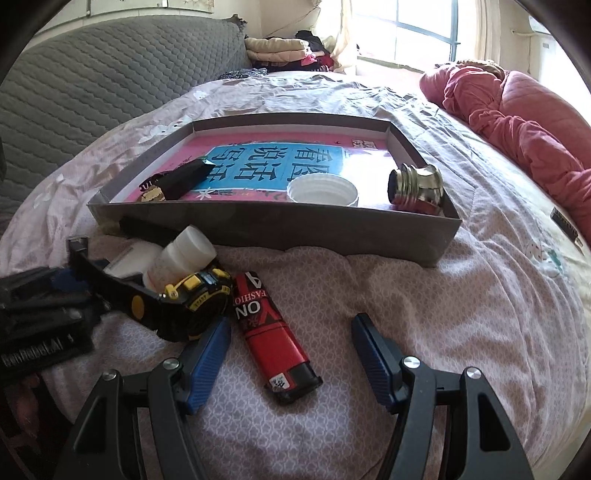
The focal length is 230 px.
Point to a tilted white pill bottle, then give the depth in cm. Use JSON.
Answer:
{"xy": [182, 258], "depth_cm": 11.1}

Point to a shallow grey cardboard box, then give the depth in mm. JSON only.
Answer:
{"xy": [332, 230], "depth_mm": 129}

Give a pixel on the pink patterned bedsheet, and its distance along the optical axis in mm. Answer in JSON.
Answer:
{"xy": [424, 314], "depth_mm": 108}

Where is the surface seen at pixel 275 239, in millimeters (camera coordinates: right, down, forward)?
(-12, 0, 141)

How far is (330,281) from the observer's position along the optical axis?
13.0 cm

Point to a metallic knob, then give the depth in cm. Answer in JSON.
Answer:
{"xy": [415, 188], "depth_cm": 13.9}

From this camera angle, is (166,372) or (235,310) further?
(235,310)

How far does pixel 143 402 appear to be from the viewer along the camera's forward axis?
0.171 feet

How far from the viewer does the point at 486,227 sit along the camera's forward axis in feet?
0.56

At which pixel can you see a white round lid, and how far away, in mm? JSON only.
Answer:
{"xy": [322, 192], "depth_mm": 159}

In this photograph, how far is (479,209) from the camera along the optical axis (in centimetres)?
18.7

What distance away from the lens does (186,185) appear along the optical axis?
18.8cm

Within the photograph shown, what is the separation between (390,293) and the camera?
0.12 metres

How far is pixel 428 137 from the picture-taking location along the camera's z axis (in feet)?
1.16

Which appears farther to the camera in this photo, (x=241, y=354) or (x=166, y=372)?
(x=241, y=354)

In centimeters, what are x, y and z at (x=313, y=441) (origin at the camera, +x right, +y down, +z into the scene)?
(0.8, 8.2, 6.6)

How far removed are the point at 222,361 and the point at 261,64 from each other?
2.07 meters

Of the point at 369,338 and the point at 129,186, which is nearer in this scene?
the point at 369,338

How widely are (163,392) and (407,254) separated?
146mm

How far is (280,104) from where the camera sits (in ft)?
1.50

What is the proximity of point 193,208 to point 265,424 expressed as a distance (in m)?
0.12

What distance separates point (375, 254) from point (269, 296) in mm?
70
